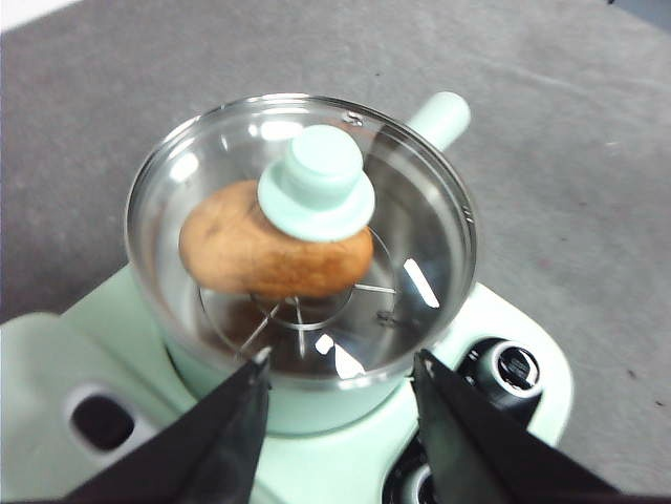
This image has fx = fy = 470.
which one is more distant the point at x=375, y=433 or the point at x=52, y=399 The point at x=375, y=433.
How far into the scene is the point at x=76, y=33, counting from the camera in cm? 47.3 centimeters.
What's the camera's distance to the point at x=180, y=384 in cm? 24.6 centimeters.
Assess if the point at x=216, y=84 is at a larger distance from the camera than the point at x=450, y=43. Return a boolean. False
I want to know how far the point at x=450, y=43 is from the point at x=76, y=33. Answer in cm. 40.1 centimeters.
Compute the depth of the point at x=501, y=82 in camera coordinates. Answer in cm. 53.6 centimeters.
How much is the distance from the point at x=52, y=399 to the point at x=180, y=384 in cm? 5.7 centimeters.
